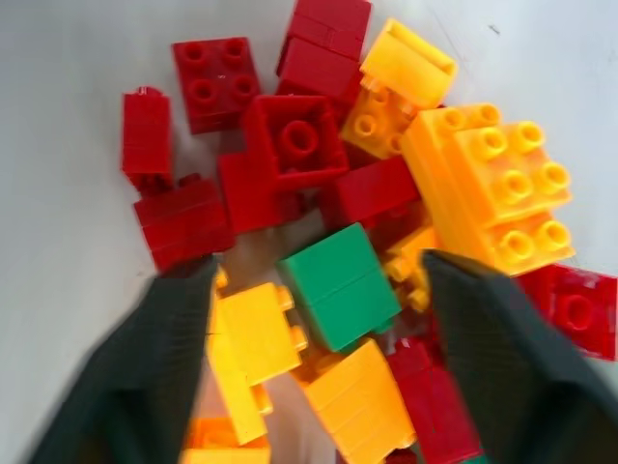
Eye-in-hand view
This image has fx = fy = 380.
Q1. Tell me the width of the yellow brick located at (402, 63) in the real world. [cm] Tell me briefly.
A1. In reality, the yellow brick located at (402, 63) is 3 cm wide.

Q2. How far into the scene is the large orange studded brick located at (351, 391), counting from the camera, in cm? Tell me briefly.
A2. The depth of the large orange studded brick located at (351, 391) is 12 cm.

